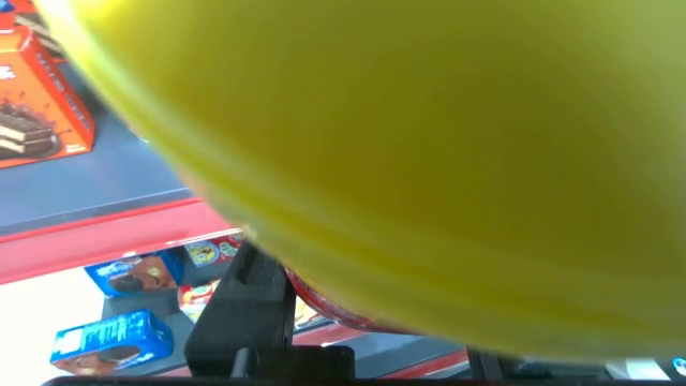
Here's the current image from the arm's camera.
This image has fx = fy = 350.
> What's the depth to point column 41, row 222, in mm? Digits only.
277
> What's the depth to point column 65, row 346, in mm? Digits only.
511
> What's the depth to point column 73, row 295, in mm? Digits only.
623
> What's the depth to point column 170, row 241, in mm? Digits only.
306
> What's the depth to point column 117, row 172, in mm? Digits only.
308
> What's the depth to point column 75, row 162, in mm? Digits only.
314
